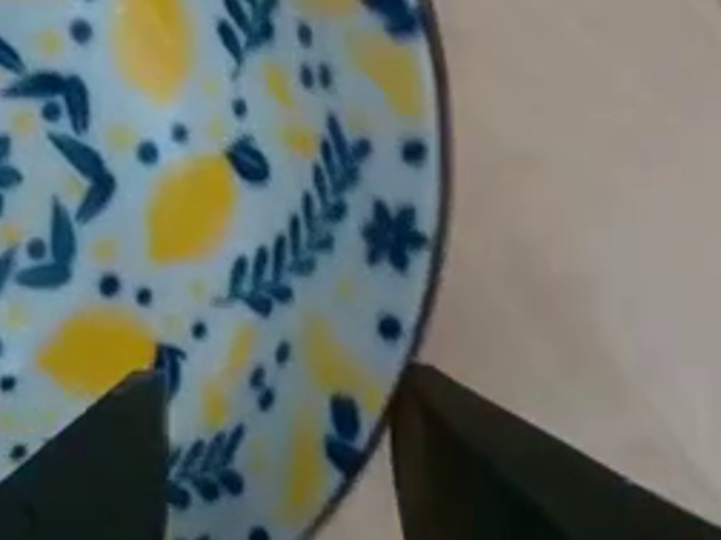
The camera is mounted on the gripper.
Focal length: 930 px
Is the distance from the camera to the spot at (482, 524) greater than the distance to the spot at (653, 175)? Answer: No.
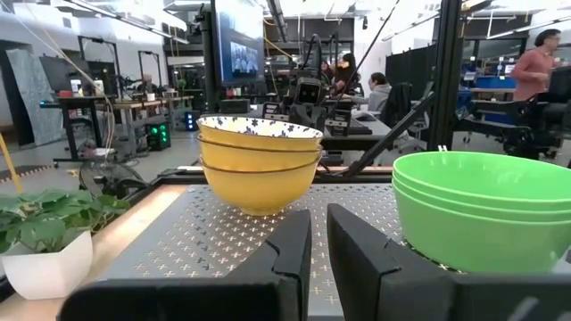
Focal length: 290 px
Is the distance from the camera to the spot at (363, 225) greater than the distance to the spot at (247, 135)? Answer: No.
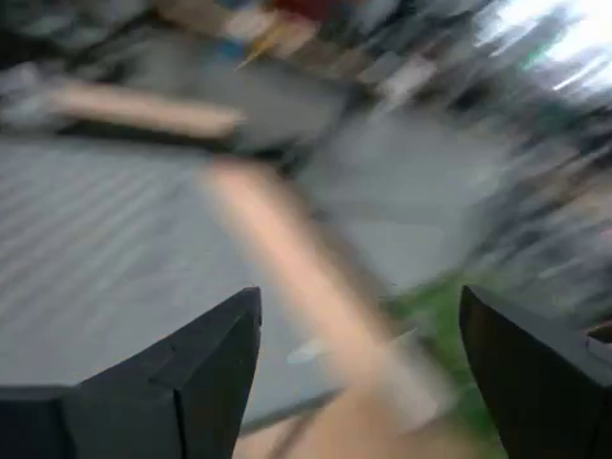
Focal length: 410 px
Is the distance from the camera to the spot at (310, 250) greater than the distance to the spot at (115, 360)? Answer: Yes.
